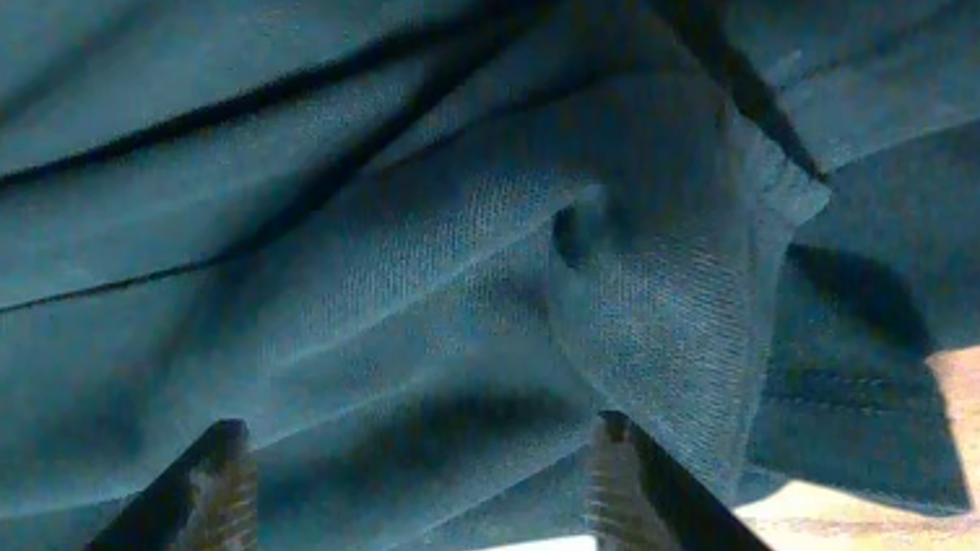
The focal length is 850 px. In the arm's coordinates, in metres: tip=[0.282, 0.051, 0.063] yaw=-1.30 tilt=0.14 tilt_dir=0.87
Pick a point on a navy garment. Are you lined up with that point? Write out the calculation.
Navy garment: pixel (404, 87)
Spot straight below the gripper: (440, 298)
Error right in the image ≈ -0.008 m
Error up in the image ≈ 0.032 m
Image right, in the arm's axes = (cos(yaw), sin(yaw)) = (cos(-1.30), sin(-1.30)) = (0.267, -0.964)
Image up, in the arm's axes = (-sin(yaw), cos(yaw)) = (0.964, 0.267)
Move = error right · image right + error up · image up = -0.008 · (0.267, -0.964) + 0.032 · (0.964, 0.267) = (0.029, 0.016) m
Goal = tip + move = (0.282, 0.051) + (0.029, 0.016) = (0.311, 0.067) m
Length of the move = √(0.029² + 0.016²) = 0.033 m
Lined up (within 0.02 m)? 0.033 ≥ 0.02, so no
